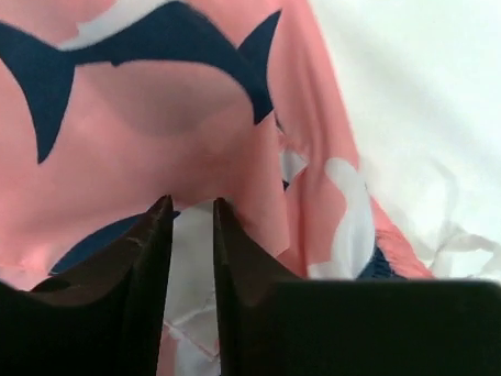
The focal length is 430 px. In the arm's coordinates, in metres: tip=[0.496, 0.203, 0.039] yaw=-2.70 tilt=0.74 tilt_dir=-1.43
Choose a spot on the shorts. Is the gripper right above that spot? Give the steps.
Shorts: pixel (67, 144)
Going straight down, the gripper lands at: (189, 203)
Error right in the image: about -0.040 m
Error up in the image: about 0.022 m
Image right, in the arm's axes = (cos(yaw), sin(yaw)) = (cos(-2.70), sin(-2.70)) = (-0.904, -0.427)
Image up, in the arm's axes = (-sin(yaw), cos(yaw)) = (0.427, -0.904)
Move = error right * image right + error up * image up = -0.040 * (-0.904, -0.427) + 0.022 * (0.427, -0.904) = (0.046, -0.003) m
Goal = tip + move = (0.496, 0.203) + (0.046, -0.003) = (0.542, 0.200) m
Length of the move = sqrt(0.046^2 + (-0.003)^2) = 0.046 m
Lined up (within 0.02 m)? 0.046 >= 0.02, so no
